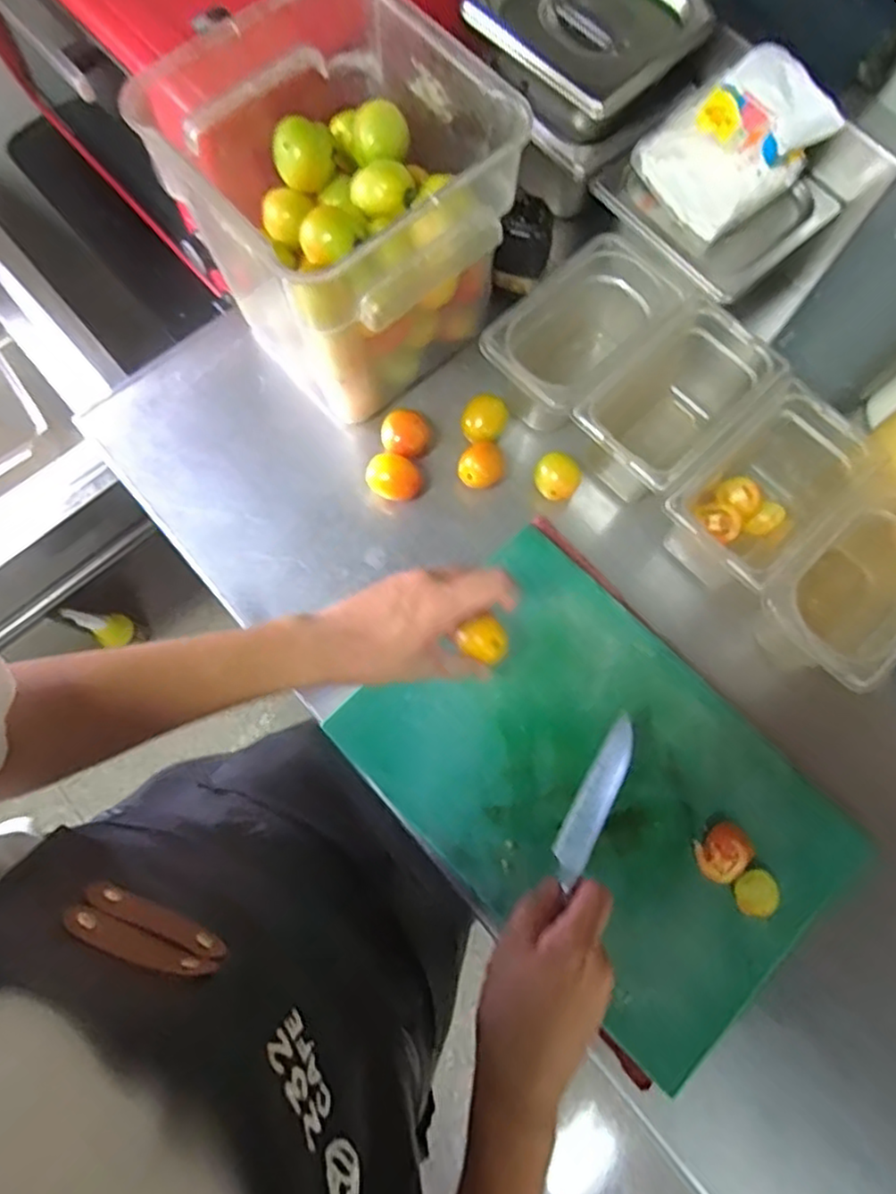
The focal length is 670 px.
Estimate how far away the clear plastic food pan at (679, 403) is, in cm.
61.3
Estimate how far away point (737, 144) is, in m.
0.52
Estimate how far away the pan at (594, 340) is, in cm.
63.1
